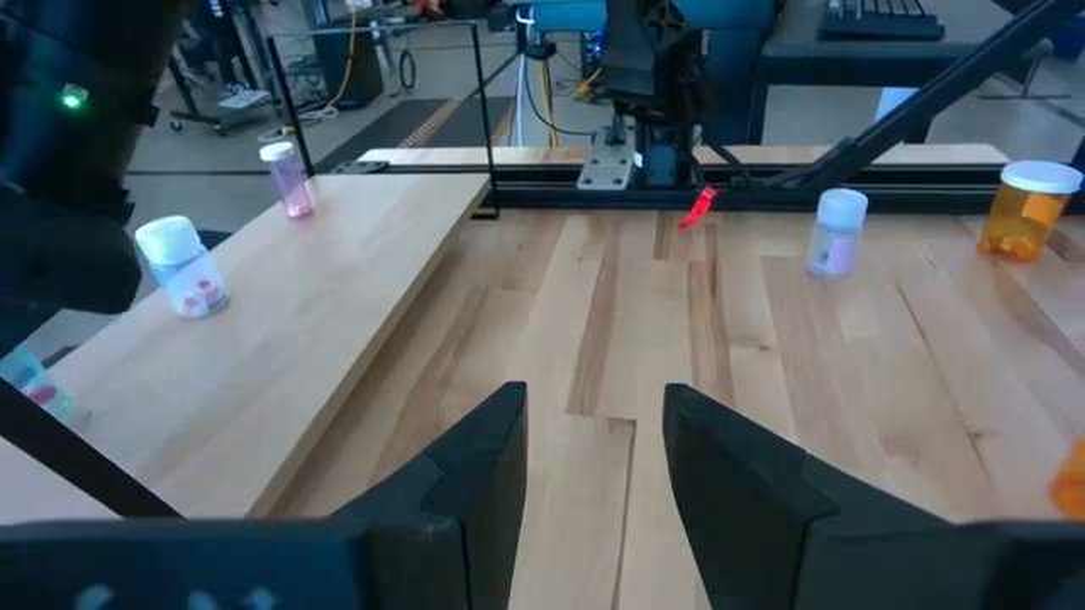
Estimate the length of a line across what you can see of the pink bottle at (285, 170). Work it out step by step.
Actual size ≈ 6.3 cm
Endpoints: (274, 145), (306, 214)
Size in the image = √((306 − 274)² + (214 − 145)²) = 76 px
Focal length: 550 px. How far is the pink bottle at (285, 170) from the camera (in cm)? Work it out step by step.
Distance = focal length × actual size ÷ size in the image = 550 × 6.3 ÷ 76 = 45.6 cm
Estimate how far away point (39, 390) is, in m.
0.295
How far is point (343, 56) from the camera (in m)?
3.840
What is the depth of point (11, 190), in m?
0.220
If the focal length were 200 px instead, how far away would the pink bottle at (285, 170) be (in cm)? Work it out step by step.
Distance = focal length × actual size ÷ size in the image = 200 × 6.3 ÷ 76 = 16.6 cm
